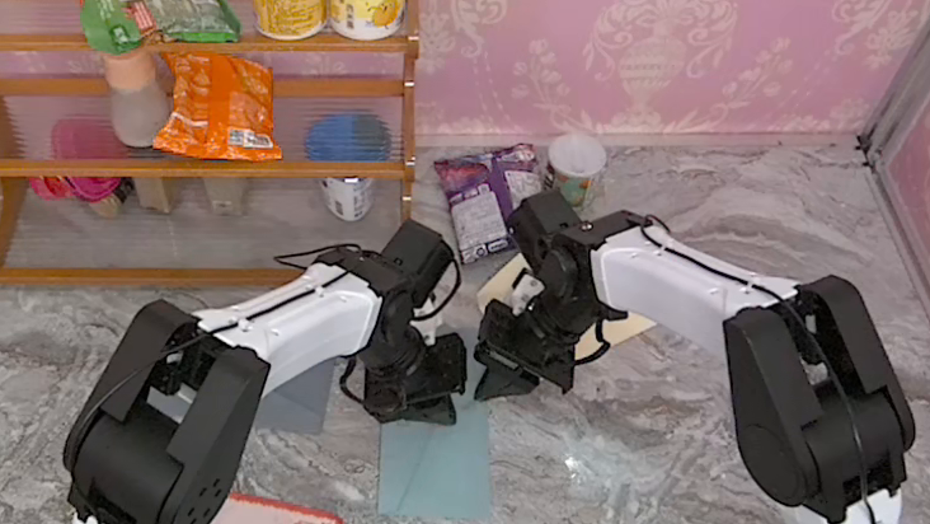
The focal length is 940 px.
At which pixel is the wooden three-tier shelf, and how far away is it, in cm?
(153, 80), 96.1 cm
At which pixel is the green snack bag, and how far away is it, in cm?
(123, 14), 88.3 cm
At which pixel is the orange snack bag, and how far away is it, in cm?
(222, 107), 100.2 cm
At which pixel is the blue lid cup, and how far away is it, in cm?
(347, 134), 108.5 cm
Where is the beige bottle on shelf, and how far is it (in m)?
(137, 82), 0.955 m
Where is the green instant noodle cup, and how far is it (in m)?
(576, 160), 1.116 m
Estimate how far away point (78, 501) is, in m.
0.593
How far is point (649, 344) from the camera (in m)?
1.035
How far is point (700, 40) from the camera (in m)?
1.134
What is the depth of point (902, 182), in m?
1.231
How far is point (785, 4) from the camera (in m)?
1.095
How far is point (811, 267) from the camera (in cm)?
110.6
